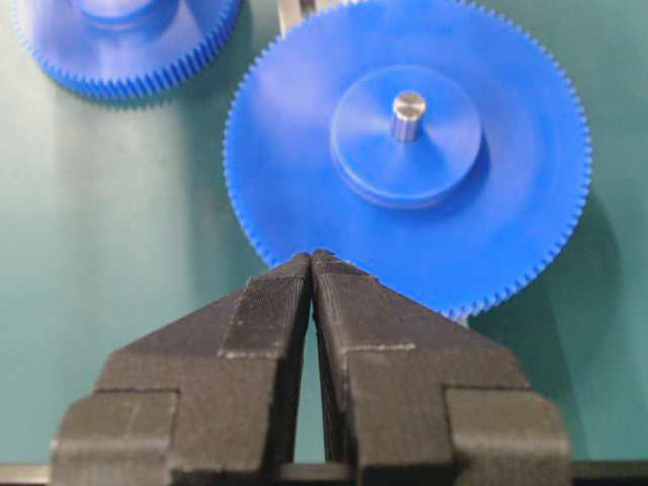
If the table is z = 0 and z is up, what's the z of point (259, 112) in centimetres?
Its height is 5.5 cm.

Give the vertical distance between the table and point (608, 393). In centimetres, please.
It's 0.0 cm up.

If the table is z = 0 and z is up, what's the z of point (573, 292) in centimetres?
Its height is 0.0 cm.

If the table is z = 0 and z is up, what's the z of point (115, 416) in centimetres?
Its height is 23.5 cm.

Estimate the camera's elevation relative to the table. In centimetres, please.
It's 29.7 cm up.

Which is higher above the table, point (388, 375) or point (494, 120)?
It's point (388, 375).

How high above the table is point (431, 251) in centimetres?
Its height is 5.2 cm.

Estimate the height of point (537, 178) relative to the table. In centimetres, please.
It's 5.3 cm up.

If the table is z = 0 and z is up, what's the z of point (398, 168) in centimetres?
It's 6.2 cm up.

